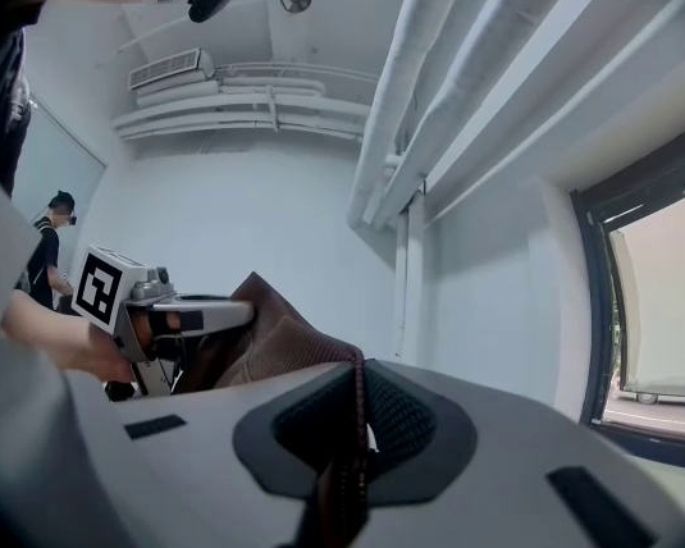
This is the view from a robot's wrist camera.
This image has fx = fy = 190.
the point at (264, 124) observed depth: 1.36 meters
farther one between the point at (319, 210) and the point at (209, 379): the point at (319, 210)
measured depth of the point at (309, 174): 1.62 meters
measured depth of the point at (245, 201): 1.51 meters
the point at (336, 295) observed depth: 1.44 meters
